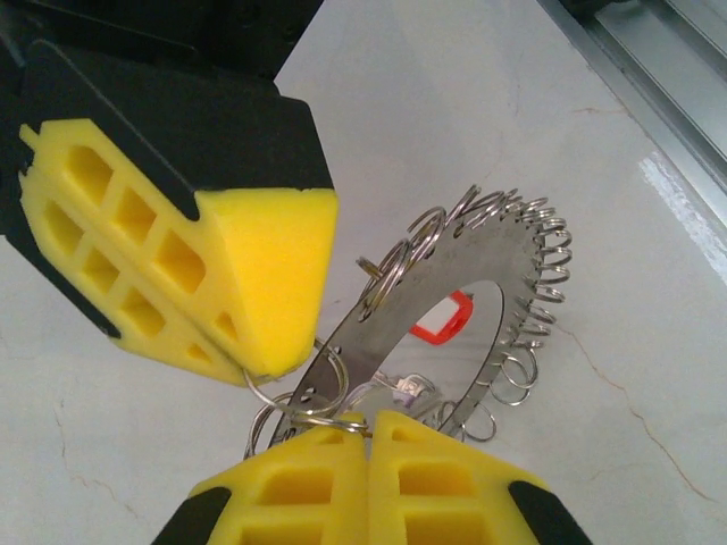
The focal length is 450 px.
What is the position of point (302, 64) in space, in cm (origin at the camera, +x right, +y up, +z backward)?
(-5.1, 17.3, -37.0)

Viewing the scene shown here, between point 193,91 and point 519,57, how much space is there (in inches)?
9.86

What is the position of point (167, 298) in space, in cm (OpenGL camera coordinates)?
(-3.8, -0.5, -8.7)

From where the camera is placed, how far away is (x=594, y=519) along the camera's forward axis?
0.620ft

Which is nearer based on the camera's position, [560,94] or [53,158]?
[53,158]

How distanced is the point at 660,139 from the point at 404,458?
0.23 meters

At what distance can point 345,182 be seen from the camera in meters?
0.31

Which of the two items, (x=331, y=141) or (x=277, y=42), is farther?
(x=331, y=141)

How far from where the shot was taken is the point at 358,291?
27.8cm

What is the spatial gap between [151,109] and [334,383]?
6.8 cm

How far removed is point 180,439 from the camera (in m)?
0.31

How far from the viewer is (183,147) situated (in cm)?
7.6

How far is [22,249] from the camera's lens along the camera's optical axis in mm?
99

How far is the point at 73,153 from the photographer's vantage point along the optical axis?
81 mm

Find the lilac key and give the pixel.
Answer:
(410,392)

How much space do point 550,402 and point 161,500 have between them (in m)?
0.26

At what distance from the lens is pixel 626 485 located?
0.19 m

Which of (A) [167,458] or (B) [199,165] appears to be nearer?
(B) [199,165]
